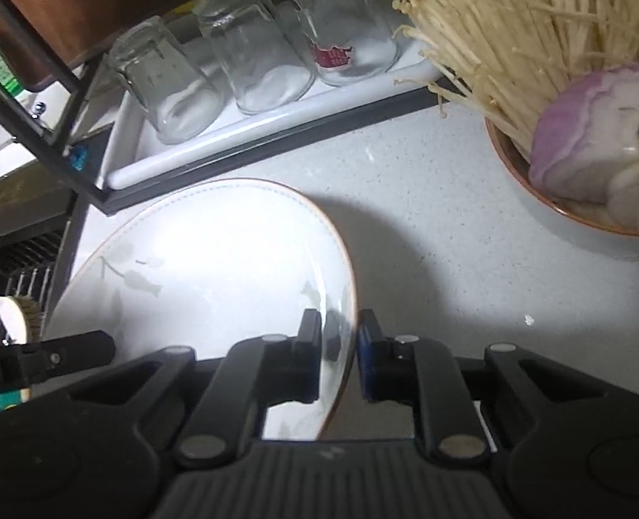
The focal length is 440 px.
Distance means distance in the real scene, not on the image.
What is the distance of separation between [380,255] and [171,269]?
0.362 feet

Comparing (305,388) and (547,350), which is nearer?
(305,388)

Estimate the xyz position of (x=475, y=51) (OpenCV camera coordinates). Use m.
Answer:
(0.061, -0.080, 0.151)

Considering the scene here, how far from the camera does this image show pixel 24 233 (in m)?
0.393

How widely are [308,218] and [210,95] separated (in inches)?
7.67

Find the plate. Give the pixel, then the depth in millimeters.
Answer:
(219, 266), 219 millimeters

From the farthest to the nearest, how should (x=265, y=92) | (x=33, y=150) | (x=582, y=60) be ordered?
(x=265, y=92) → (x=33, y=150) → (x=582, y=60)

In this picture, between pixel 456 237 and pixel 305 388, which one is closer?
pixel 305 388

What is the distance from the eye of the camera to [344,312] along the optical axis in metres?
0.146

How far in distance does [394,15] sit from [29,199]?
0.403 m

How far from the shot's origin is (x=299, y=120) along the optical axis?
10.76 inches

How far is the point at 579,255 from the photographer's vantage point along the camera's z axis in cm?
19.1

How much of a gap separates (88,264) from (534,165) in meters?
0.218

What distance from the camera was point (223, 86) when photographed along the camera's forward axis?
12.50 inches

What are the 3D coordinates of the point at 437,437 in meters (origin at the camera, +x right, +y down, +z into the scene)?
(0.017, 0.027, 0.060)

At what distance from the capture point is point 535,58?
0.140 m

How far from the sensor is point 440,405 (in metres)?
0.069

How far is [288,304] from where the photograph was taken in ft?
0.648
